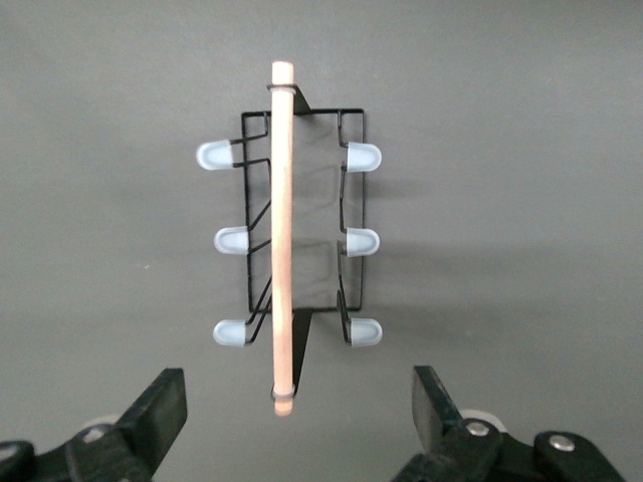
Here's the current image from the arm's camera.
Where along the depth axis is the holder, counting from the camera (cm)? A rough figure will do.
44
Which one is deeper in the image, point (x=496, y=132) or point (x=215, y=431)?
point (x=215, y=431)
